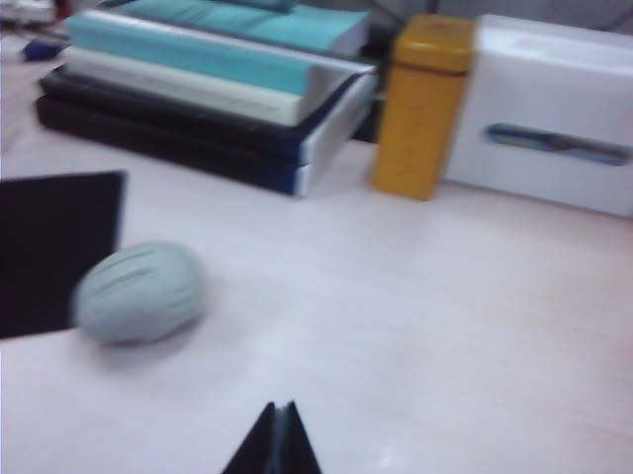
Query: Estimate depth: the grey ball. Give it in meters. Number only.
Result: 0.25
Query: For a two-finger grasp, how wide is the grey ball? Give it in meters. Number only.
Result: 0.07
